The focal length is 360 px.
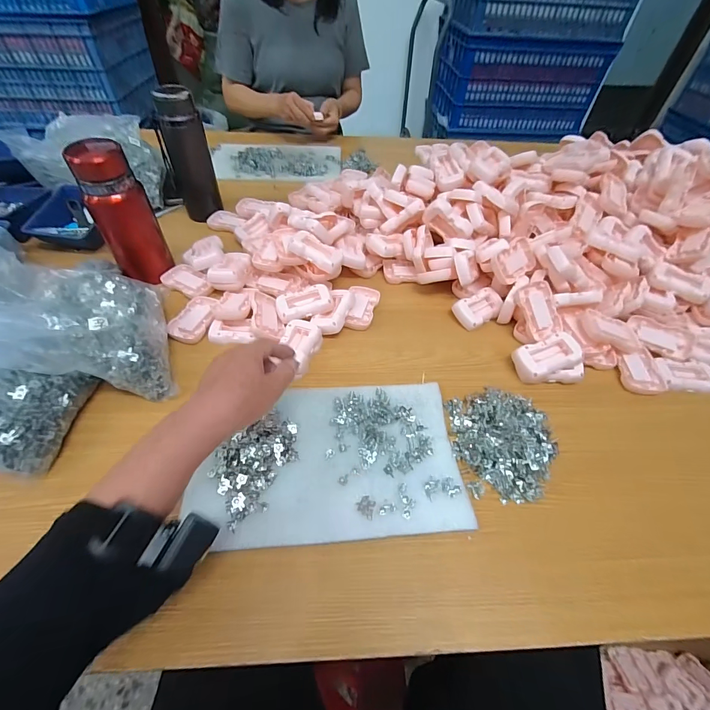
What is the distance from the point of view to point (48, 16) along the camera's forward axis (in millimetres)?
1733

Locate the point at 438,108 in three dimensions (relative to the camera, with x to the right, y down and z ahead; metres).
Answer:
(0.547, -1.621, 2.341)

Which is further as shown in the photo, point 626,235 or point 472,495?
point 626,235

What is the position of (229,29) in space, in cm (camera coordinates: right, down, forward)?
(-35.8, -92.8, 101.2)

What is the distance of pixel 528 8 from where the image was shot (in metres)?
1.849

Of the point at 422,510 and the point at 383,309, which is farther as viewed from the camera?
the point at 383,309

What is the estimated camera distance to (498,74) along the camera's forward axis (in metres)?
2.100

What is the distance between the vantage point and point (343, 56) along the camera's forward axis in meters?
1.120

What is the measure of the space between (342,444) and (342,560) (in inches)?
4.80

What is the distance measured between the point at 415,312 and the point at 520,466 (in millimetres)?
283

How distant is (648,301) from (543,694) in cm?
58.7

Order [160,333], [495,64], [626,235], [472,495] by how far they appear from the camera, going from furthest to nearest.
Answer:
[495,64]
[626,235]
[160,333]
[472,495]

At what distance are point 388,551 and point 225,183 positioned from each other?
2.860 ft

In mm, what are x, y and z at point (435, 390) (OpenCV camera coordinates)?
(110, 48, 485)

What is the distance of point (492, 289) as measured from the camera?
2.007ft

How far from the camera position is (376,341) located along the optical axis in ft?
1.812

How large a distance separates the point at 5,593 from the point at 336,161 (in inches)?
40.33

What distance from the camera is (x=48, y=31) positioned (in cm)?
178.6

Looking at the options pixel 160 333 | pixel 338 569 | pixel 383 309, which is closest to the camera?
pixel 338 569

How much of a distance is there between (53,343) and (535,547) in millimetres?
597

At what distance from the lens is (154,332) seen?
1.540ft

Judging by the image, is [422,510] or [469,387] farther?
[469,387]

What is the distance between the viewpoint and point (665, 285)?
1.938ft
